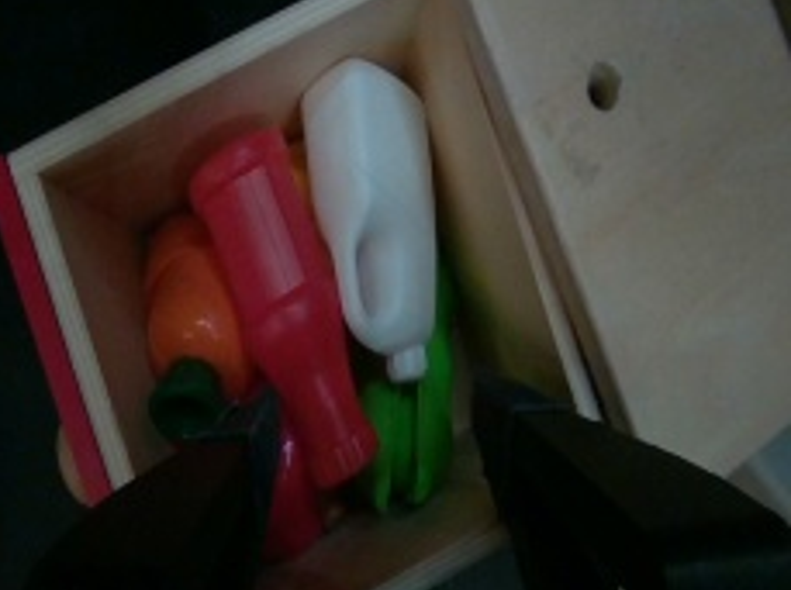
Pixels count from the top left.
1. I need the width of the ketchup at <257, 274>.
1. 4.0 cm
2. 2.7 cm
2. 2.7 cm
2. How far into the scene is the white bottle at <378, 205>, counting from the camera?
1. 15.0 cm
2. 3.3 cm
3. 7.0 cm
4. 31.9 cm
1. 15.0 cm
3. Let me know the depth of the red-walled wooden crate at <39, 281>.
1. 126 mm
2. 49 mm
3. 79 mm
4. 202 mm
1. 126 mm
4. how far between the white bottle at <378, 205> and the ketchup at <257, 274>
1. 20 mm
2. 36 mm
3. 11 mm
2. 36 mm
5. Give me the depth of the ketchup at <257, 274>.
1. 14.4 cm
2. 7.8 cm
1. 14.4 cm
